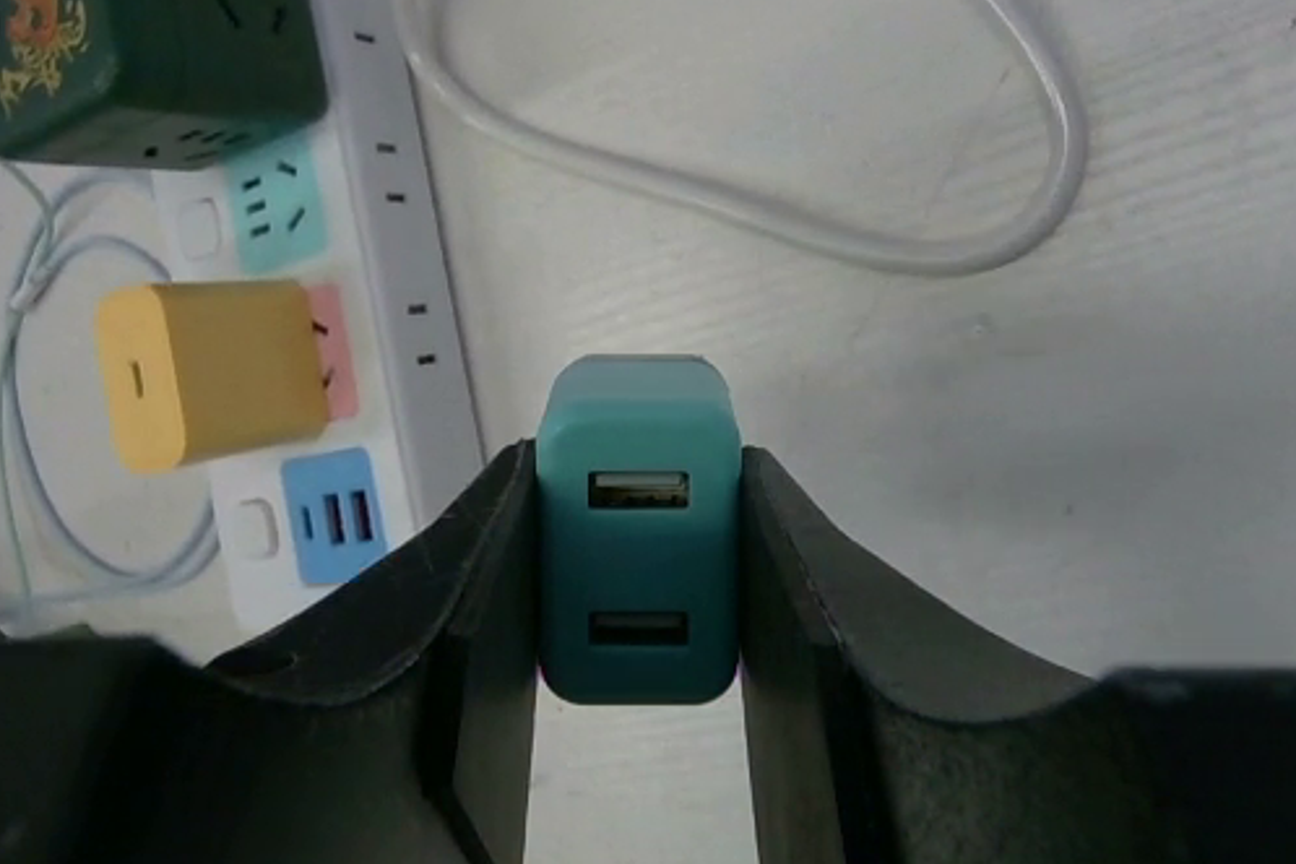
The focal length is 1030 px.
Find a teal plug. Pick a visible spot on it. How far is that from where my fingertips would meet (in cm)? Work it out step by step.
Where the fingertips would meet: pixel (641, 472), depth ≈ 14.9 cm
Teal plug: pixel (638, 438), depth ≈ 12.5 cm
Forward = object depth - fingertip depth = 12.5 - 14.9 = -2.4 cm
Right of the fingertips ≈ 0.0 cm
Down from the fingertips ≈ -0.7 cm
Distance = sqrt(forward^2 + right^2 + down^2) = sqrt((-2.4)^2 + 0.0^2 + (-0.7)^2) = 2.5 cm
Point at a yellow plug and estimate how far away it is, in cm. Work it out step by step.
Pixel: (209, 365)
Edges: (196, 284), (225, 453)
Span in pixels = sqrt((225 - 196)^2 + (453 - 284)^2) = 171 px
Physical span ≈ 3.9 cm
Depth = focal length * physical span / span in pixels = 1030 * 3.9 / 171 = 23.5 cm
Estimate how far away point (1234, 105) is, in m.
0.180
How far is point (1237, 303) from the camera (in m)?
0.182
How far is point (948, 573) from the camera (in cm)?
21.2
